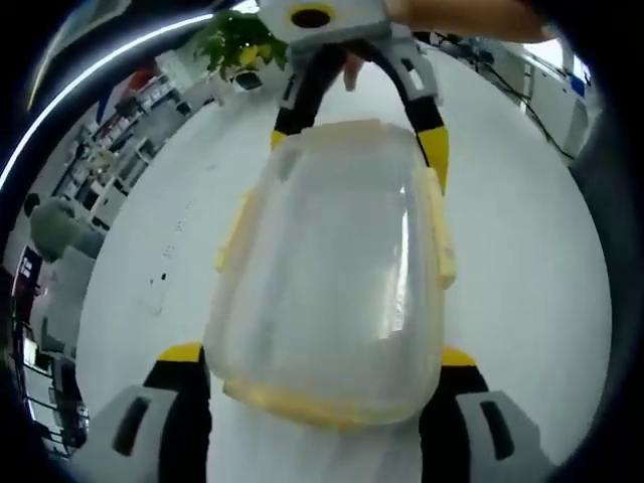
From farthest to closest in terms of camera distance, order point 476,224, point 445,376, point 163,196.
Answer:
point 163,196, point 476,224, point 445,376

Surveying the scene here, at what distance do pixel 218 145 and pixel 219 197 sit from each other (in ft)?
0.649

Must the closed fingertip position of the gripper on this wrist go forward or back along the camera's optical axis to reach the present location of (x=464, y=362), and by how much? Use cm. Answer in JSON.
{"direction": "back", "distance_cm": 5.5}

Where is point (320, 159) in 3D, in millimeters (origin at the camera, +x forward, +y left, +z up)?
(142, -2, 65)

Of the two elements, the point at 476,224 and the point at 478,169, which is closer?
the point at 476,224

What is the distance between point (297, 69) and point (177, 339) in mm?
294

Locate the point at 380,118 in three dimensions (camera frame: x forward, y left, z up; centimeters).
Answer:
(25.7, -9.2, 19.3)

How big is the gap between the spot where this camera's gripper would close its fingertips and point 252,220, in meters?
0.078

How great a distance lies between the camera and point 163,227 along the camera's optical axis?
0.985 feet

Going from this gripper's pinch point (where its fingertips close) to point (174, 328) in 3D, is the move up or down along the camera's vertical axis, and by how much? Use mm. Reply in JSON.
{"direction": "down", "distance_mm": 41}

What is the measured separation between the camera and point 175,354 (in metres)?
0.078

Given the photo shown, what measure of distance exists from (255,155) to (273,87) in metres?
0.378

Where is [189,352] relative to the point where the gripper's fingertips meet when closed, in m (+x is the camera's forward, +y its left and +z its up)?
(-0.042, 0.061, -0.001)

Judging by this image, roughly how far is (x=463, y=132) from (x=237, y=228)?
0.297m

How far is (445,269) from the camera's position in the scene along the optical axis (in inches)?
3.02

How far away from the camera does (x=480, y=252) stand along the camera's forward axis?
0.447ft

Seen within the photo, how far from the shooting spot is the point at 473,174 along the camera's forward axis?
0.170 meters

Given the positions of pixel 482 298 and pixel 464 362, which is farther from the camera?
pixel 482 298

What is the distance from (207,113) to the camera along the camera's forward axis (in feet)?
2.118

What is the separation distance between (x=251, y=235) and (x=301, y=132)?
100 mm

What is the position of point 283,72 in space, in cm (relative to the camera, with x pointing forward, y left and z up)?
(40.3, 9.0, 46.1)

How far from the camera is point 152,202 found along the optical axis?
385 mm

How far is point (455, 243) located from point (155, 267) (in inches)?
15.05

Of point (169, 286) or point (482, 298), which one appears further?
point (169, 286)

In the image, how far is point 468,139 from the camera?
0.638ft

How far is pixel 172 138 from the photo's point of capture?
0.682m

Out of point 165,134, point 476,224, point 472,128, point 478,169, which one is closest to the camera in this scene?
point 476,224
